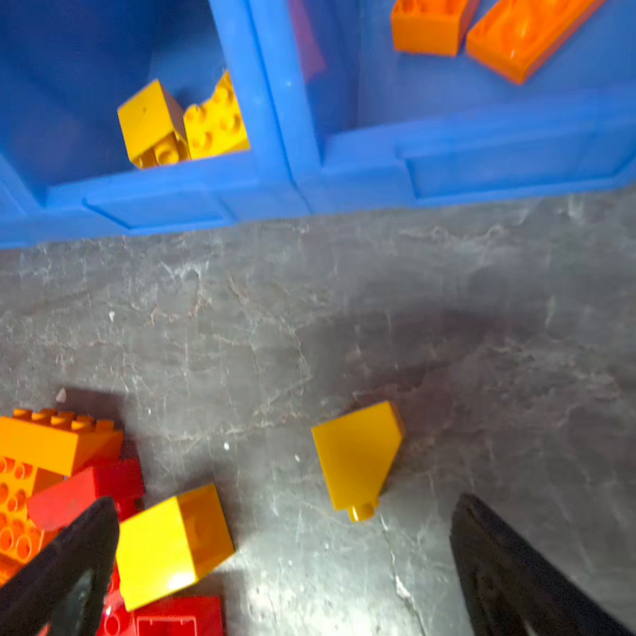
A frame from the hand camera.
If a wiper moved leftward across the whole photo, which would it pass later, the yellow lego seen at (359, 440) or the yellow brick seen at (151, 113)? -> The yellow brick.
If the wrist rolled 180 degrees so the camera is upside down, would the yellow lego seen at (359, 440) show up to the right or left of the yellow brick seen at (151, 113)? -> Left.
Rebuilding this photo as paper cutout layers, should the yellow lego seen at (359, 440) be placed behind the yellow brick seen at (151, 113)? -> No.
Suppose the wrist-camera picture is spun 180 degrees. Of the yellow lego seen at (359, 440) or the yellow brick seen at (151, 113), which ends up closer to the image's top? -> The yellow lego.
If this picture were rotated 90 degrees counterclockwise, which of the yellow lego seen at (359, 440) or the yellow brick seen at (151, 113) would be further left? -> The yellow brick.
